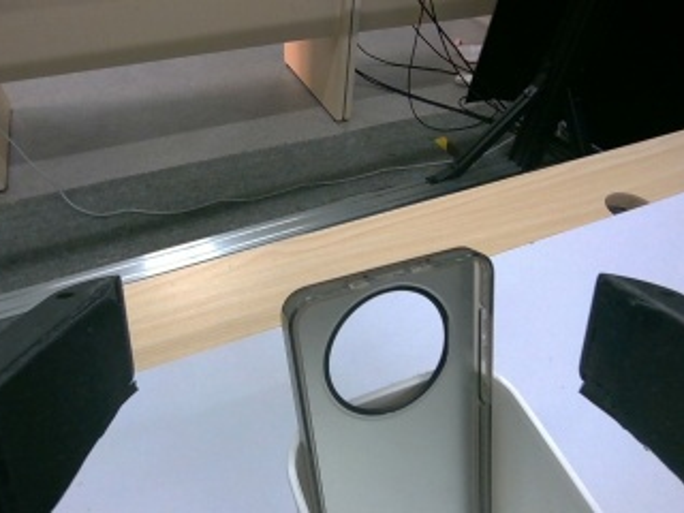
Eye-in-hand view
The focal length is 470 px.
Which is at less depth: the grey case @ (x=400, y=449) or pixel (x=52, y=234)? Tell me briefly.
Answer:
It looks like the grey case @ (x=400, y=449) is nearer.
What is the depth value of pixel (x=176, y=135) in m? Tell me briefly.
Answer:
Pixel (x=176, y=135) sits about 1.65 meters away.
Tell me how far into the scene pixel (x=112, y=50) sits, measured from the camera. Answer in m. Tell me briefly.
Answer:
1.27 meters, roughly.
Report the depth value at pixel (x=204, y=193). Answer in m. Tell me briefly.
Answer:
Approximately 1.44 meters.
How far into the scene is pixel (x=306, y=182), counting from the camera in m? Tell me briefly.
Answer:
It's about 1.51 meters away.
What's the depth of pixel (x=546, y=97) in this frame in m? Tell me briefly.
Answer:
The depth is 1.40 meters.
